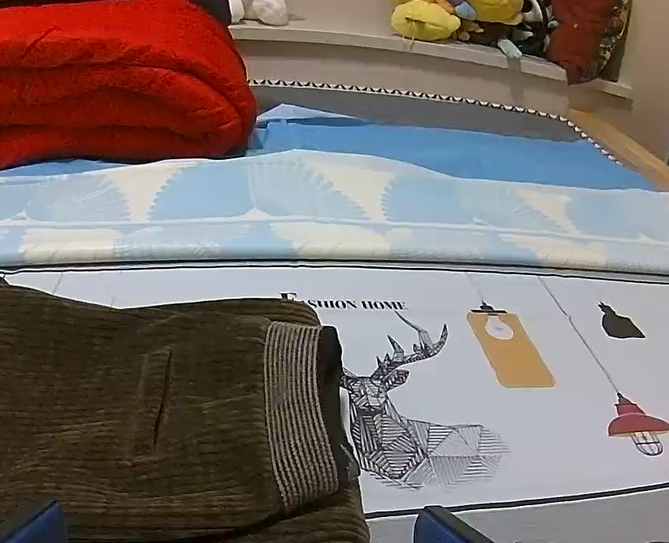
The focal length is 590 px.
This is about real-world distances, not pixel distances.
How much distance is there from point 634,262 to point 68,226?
2.459ft

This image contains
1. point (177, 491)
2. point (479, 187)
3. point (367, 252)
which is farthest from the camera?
point (479, 187)

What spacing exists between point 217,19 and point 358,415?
2.595ft

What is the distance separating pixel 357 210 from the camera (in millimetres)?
773

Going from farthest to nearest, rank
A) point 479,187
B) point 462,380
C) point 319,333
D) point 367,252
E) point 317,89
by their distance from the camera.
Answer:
1. point 317,89
2. point 479,187
3. point 367,252
4. point 462,380
5. point 319,333

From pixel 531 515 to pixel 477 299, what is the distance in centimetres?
27.9

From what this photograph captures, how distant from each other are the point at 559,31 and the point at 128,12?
111.4cm

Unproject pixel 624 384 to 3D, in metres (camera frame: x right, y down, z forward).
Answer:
(0.293, 0.098, 0.528)

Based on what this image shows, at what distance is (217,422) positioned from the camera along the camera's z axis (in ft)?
1.131

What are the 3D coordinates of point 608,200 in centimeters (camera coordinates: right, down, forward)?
(48.2, -13.9, 94.8)

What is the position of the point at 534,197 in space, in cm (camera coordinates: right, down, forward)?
(32.4, -12.7, 90.9)

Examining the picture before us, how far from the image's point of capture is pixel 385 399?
47.2cm

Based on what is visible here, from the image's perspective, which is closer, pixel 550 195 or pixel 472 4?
pixel 550 195

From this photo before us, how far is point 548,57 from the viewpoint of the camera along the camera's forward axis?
1436 mm

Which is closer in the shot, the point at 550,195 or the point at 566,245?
the point at 566,245

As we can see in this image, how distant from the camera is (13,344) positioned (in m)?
0.384

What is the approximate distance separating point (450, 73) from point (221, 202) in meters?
0.856

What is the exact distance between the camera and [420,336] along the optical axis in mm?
554

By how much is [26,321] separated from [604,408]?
1.642 ft

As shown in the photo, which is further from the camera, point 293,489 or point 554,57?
point 554,57

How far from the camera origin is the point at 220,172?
81.5cm

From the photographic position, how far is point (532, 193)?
0.924 meters

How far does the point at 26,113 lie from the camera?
0.776 meters
